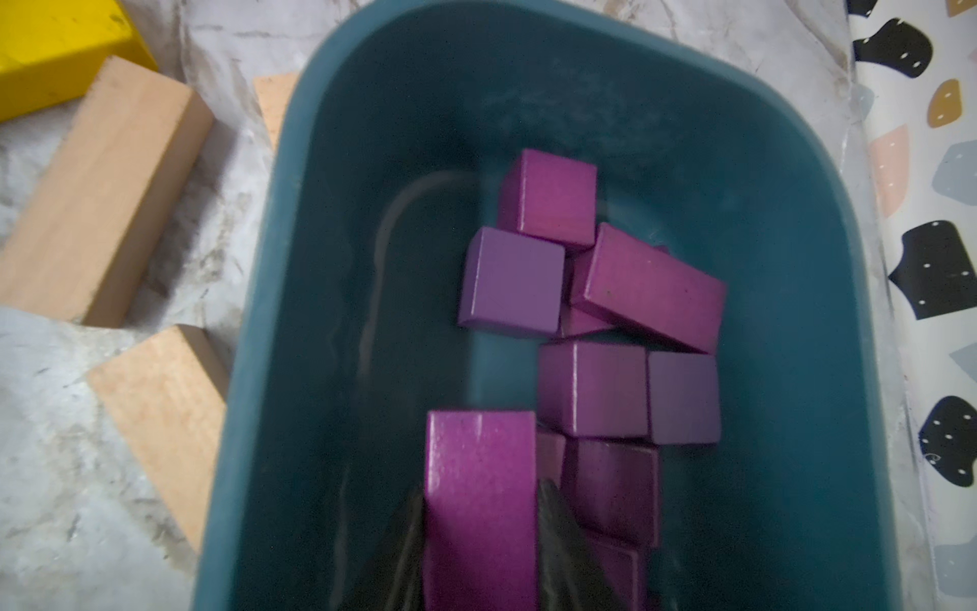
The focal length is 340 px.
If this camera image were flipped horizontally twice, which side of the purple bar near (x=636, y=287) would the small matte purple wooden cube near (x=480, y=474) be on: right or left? Left.
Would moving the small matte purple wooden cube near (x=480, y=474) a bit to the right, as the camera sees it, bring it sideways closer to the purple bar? Yes.
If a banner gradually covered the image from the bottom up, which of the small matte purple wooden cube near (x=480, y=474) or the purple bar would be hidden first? The small matte purple wooden cube.
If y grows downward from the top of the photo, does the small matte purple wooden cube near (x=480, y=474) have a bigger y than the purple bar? Yes.
